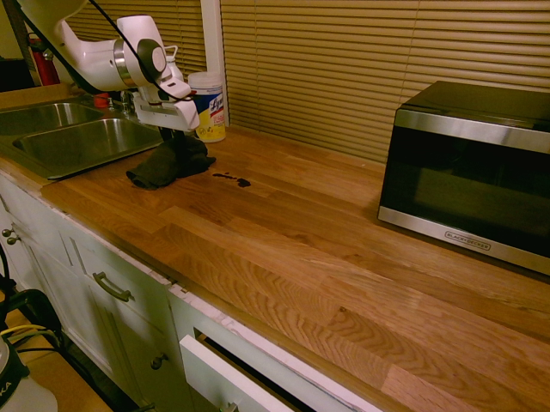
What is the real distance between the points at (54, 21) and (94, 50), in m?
0.140
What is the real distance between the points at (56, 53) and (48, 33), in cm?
5.4
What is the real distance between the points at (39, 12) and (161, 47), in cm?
24.4
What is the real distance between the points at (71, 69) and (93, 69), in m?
0.037
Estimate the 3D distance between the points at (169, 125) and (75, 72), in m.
0.233
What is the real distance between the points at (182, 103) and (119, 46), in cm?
16.8
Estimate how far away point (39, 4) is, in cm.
48.1
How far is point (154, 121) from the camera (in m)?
0.871
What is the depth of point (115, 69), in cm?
66.0
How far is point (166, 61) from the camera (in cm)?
73.5
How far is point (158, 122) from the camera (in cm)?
86.3
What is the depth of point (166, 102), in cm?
78.6
